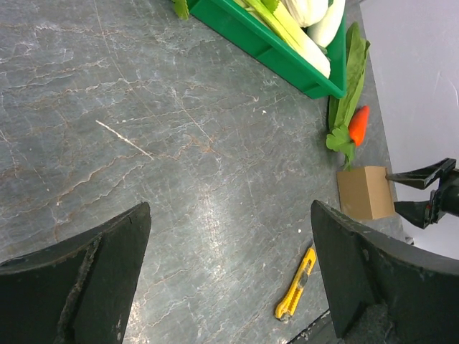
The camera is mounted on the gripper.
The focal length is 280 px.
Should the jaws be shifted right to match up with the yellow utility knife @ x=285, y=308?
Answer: Yep
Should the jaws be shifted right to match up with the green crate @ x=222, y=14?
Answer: Nope
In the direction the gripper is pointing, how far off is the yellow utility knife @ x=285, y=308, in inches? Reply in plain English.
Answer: Ignoring sideways offset, the yellow utility knife @ x=285, y=308 is ahead of the fingertips along the gripper's axis by 1.1 in.
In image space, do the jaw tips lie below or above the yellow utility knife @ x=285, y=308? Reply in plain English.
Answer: In the shot, the jaw tips are above the yellow utility knife @ x=285, y=308.
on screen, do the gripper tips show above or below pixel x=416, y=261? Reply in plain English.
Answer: The gripper tips appear above pixel x=416, y=261 in the image.
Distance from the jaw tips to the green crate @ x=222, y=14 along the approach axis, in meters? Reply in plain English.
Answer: The forward distance from the fingertips along the gripper's axis to the green crate @ x=222, y=14 is 0.310 m.
